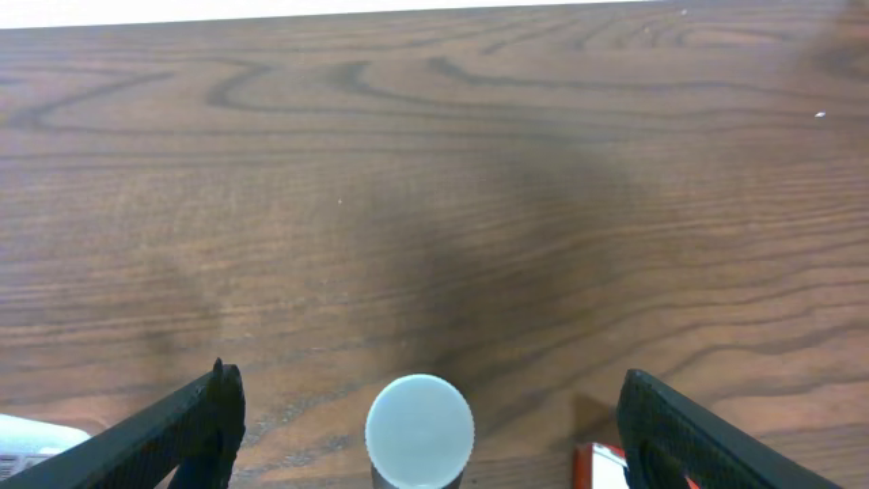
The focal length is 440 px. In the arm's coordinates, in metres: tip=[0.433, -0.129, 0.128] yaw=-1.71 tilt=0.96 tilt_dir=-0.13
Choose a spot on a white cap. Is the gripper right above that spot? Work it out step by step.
White cap: at (421, 420)
Going straight down, the gripper lands at: (430, 423)
Offset right in the image ≈ -0.002 m
Offset up in the image ≈ 0.001 m
Image right, in the arm's axes = (cos(yaw), sin(yaw)) = (cos(-1.71), sin(-1.71)) = (-0.139, -0.990)
Image up, in the arm's axes = (-sin(yaw), cos(yaw)) = (0.990, -0.139)
Move = offset right × image right + offset up × image up = -0.002 × (-0.139, -0.990) + 0.001 × (0.990, -0.139) = (0.001, 0.002) m
Goal = tip + move = (0.433, -0.129) + (0.001, 0.002) = (0.434, -0.127) m
Length of the move = √(0.001² + 0.002²) = 0.002 m
Lined up (within 0.02 m)? 0.002 < 0.02, so yes
